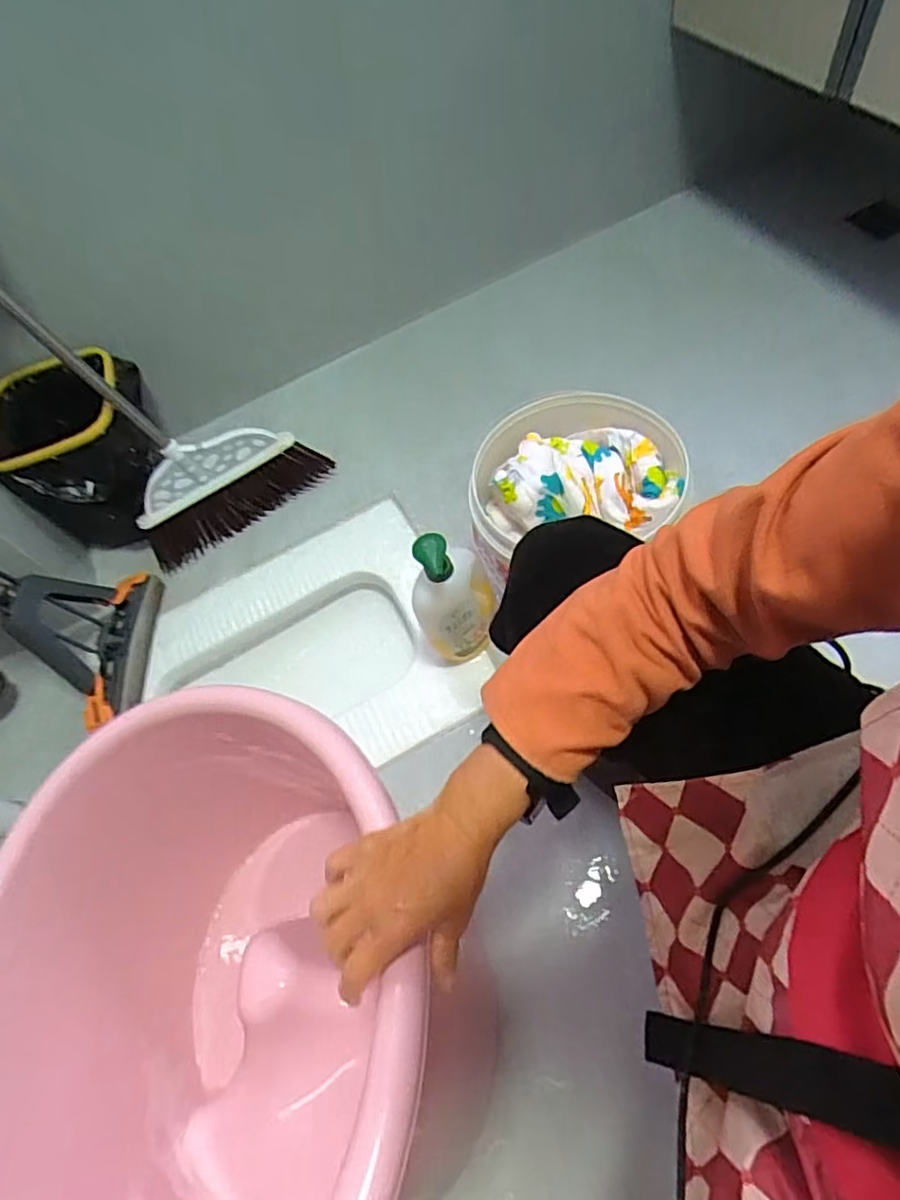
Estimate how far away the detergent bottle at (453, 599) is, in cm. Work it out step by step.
Edges: (429, 532), (475, 658)
Real span ≈ 18.7 cm
Apparent span = √((475 - 429)² + (658 - 532)²) = 134 px
Focal length ≈ 620 px
Distance from the camera = focal length · real span / apparent span = 620 · 18.7 / 134 = 86.5 cm
